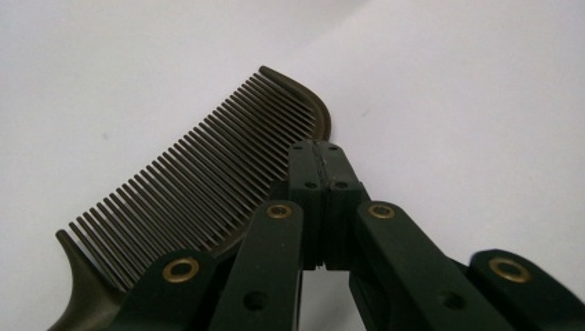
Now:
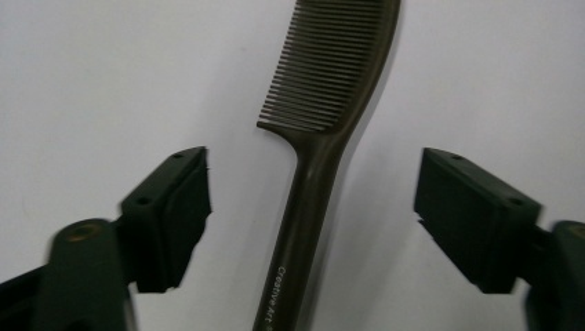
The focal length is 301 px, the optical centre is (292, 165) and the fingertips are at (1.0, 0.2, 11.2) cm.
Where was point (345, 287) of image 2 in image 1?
out of view
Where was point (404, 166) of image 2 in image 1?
out of view
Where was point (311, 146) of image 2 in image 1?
[88, 306]
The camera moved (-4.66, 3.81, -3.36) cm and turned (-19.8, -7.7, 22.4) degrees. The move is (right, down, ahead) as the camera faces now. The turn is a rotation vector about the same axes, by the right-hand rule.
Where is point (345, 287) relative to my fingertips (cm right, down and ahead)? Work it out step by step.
Same point in image 1: out of view, so can't triangulate
Estimated depth ≈ 14.5 cm
Right of the camera = (x − centre x) × depth ÷ focal length = (345 − 292) × 14.5 ÷ 301 = 2.6 cm
Down from the camera = (y − centre y) × depth ÷ focal length = (287 − 165) × 14.5 ÷ 301 = 5.9 cm
From the fingertips = (right, down, depth) − fingertips = (2.6, 5.9, 14.5) − (1.0, 0.2, 11.2) = (1.6, 5.7, 3.3) cm
Is that point where the fingertips would close? no
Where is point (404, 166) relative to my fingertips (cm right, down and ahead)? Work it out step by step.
Same point in image 1: out of view, so can't triangulate
Estimated depth ≈ 14.0 cm
Right of the camera = (x − centre x) × depth ÷ focal length = (404 − 292) × 14.0 ÷ 301 = 5.2 cm
Down from the camera = (y − centre y) × depth ÷ focal length = (166 − 165) × 14.0 ÷ 301 = 0.0 cm
From the fingertips = (right, down, depth) − fingertips = (5.2, 0.0, 14.0) − (1.0, 0.2, 11.2) = (4.2, -0.2, 2.8) cm
Is that point where the fingertips would close? no
